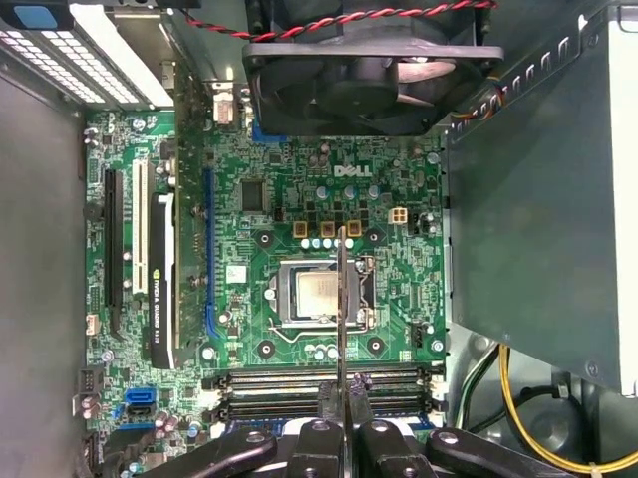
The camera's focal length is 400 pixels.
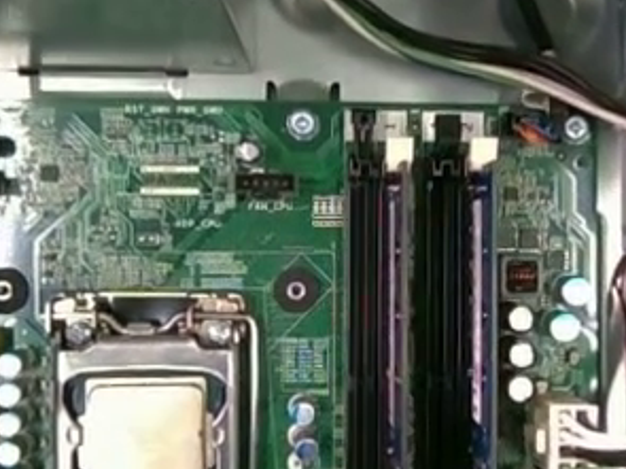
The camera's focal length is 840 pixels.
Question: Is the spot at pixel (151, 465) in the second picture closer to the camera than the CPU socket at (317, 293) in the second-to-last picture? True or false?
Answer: True.

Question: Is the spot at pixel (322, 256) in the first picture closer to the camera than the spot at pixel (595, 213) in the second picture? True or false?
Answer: False.

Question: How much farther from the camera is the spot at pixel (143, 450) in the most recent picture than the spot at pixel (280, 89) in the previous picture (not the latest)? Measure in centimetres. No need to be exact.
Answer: 4 centimeters.

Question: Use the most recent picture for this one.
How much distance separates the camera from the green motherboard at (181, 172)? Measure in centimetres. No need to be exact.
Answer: 22 centimeters.

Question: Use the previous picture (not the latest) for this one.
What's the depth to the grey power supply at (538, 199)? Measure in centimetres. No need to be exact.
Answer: 18 centimeters.

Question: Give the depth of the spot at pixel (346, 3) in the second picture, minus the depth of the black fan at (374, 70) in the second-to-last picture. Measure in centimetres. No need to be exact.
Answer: 5 centimeters.

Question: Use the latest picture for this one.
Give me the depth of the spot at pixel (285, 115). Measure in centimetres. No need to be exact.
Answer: 22 centimeters.

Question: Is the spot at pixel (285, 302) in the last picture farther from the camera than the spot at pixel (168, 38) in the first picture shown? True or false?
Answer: True.

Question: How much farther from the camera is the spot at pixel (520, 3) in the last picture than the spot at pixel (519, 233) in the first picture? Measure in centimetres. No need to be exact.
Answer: 3 centimeters.

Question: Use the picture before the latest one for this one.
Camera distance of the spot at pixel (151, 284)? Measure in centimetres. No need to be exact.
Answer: 20 centimeters.

